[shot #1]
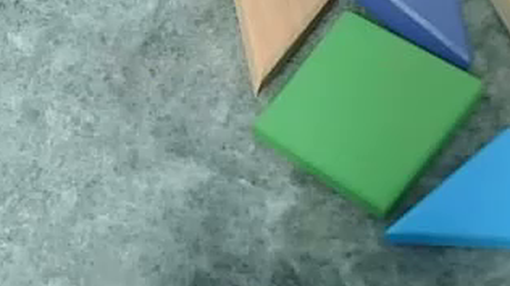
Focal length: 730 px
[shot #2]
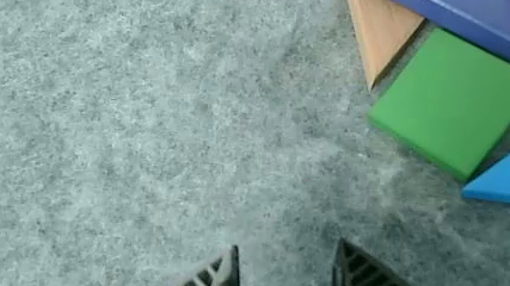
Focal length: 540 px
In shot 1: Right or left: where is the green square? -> right
